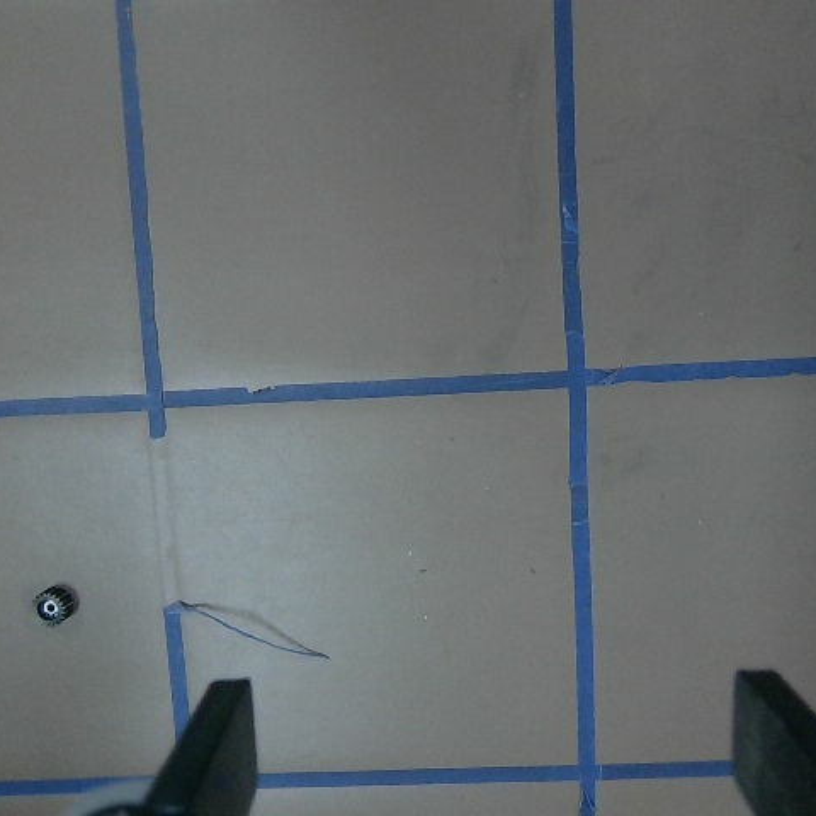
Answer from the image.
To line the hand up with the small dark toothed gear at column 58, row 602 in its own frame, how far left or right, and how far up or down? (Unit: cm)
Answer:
left 23.6, then down 9.3
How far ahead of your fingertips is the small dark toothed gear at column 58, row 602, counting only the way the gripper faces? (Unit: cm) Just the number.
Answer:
30.4
